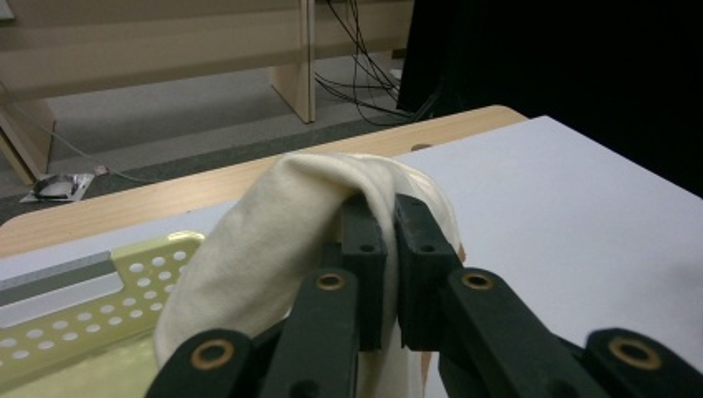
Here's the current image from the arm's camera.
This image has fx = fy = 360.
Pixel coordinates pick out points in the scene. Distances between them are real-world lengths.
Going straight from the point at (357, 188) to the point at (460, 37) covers 1.479 m.
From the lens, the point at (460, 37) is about 1.378 m away.
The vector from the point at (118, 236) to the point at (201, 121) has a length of 1.716 m.
